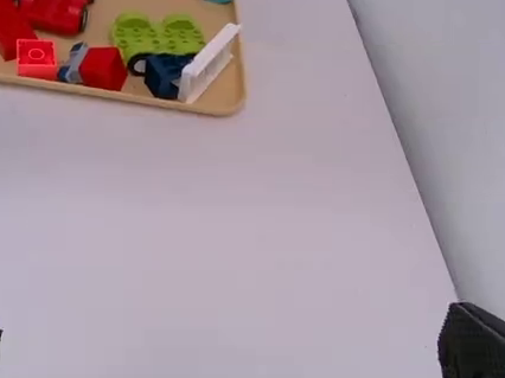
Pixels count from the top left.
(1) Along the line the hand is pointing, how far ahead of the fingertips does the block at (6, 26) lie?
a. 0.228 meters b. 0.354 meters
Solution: b
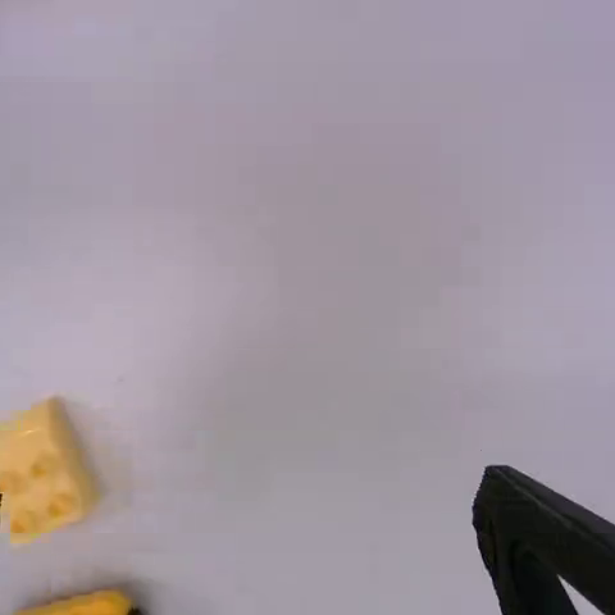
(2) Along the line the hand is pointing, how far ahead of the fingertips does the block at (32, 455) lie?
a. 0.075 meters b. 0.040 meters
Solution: a
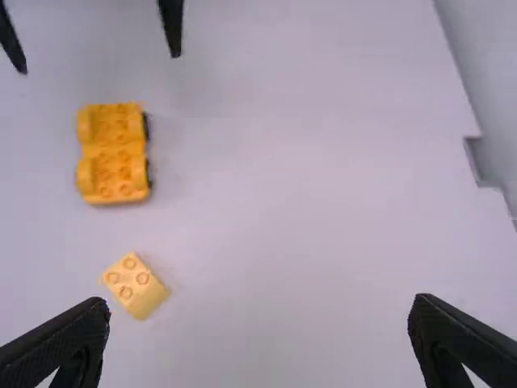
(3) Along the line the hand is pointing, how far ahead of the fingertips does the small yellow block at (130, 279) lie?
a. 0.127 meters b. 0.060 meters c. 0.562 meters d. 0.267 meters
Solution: a
